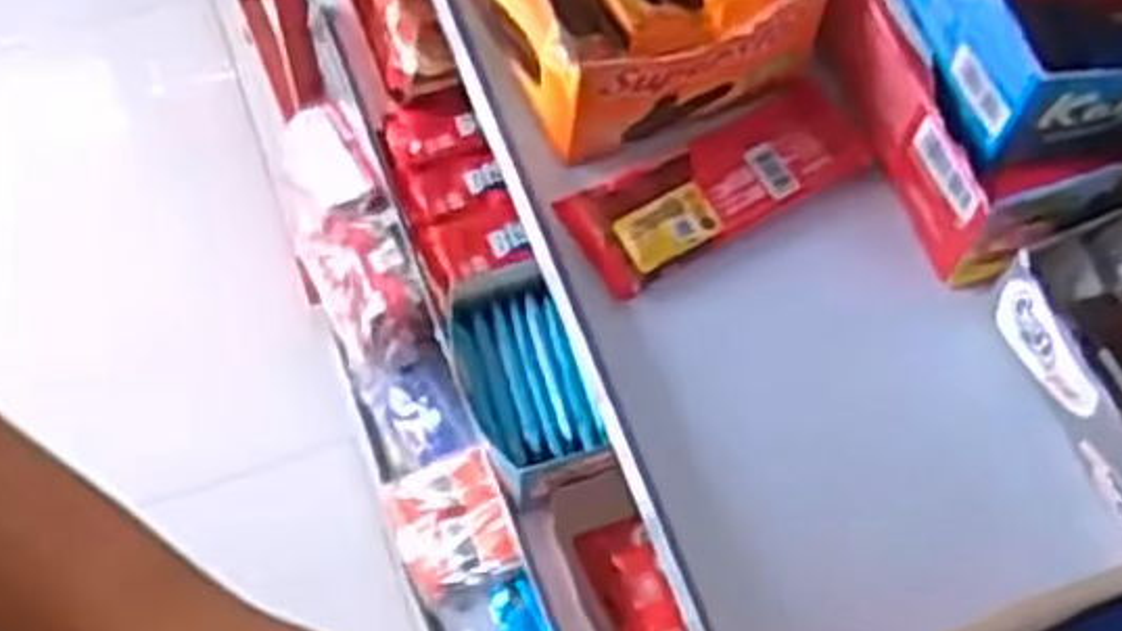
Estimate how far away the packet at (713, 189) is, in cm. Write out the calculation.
Endpoints: (586, 260), (850, 116)
True size ≈ 11.6 cm
Size in pixels = √((850 − 586)² + (260 − 116)²) = 301 px
Focal length ≈ 1370 px
Distance from the camera = focal length × true size / size in pixels = 1370 × 11.6 / 301 = 52.8 cm
